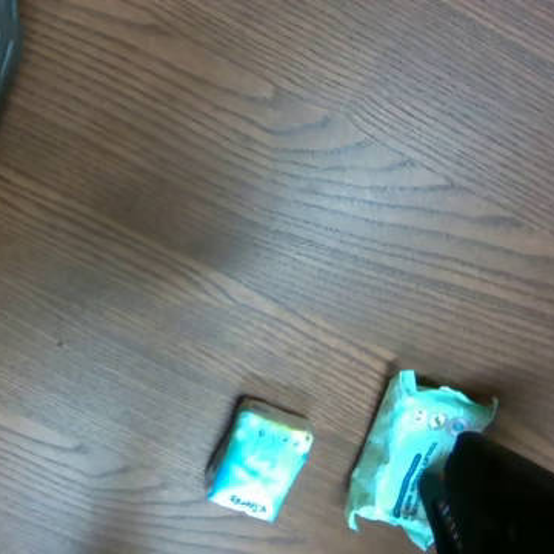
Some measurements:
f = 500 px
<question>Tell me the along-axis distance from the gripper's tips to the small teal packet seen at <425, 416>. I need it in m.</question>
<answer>0.190 meters</answer>
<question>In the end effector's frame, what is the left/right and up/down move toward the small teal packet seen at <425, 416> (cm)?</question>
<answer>right: 14.7 centimeters / down: 15.9 centimeters</answer>
